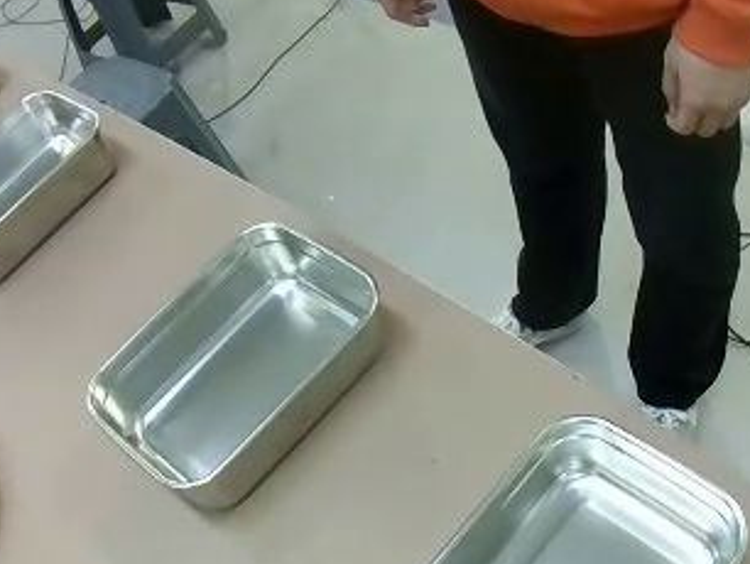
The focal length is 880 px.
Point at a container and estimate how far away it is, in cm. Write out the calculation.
Pixel: (236, 369)
Opposite edges: (140, 464), (345, 260)
Apparent span = √((345 - 140)² + (464 - 260)²) = 289 px
Physical span ≈ 19.5 cm
Distance from the camera = focal length × physical span / apparent span = 880 × 19.5 / 289 = 59.4 cm
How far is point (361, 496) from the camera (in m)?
0.55
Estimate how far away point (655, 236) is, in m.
1.09
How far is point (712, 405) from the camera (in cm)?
146.6
